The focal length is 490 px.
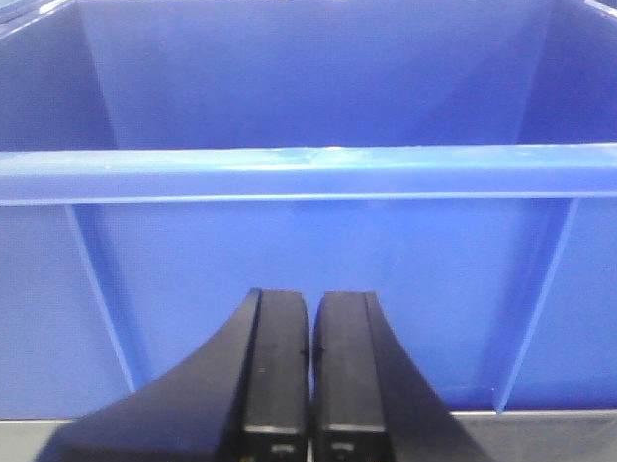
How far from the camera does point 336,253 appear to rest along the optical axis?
0.217 metres

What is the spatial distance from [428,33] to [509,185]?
321 mm

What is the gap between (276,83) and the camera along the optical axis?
1.561ft

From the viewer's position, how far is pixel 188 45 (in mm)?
455

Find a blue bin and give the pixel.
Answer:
[310,174]

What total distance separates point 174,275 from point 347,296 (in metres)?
0.135

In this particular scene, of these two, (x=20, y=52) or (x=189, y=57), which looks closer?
(x=20, y=52)

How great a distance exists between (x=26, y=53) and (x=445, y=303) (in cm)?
34.6

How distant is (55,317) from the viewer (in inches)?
9.27

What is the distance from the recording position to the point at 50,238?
205 mm

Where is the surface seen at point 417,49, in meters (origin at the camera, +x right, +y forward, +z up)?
(0.105, 0.469, 0.176)

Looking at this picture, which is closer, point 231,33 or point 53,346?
point 53,346

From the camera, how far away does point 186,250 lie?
214 mm

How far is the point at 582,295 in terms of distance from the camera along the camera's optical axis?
233mm

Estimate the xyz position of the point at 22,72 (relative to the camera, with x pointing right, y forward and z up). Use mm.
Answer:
(-210, 352, 117)

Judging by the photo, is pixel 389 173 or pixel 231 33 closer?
pixel 389 173

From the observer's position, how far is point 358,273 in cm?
22.3
